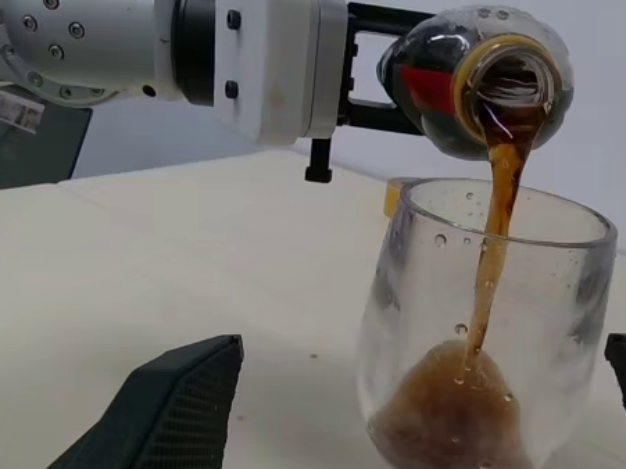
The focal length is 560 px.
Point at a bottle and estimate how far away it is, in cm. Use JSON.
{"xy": [467, 50], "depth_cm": 14.8}
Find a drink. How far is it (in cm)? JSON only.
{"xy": [442, 448], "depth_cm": 15.3}
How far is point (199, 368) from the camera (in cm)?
8.0
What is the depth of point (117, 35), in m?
0.20
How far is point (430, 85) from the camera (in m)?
0.16
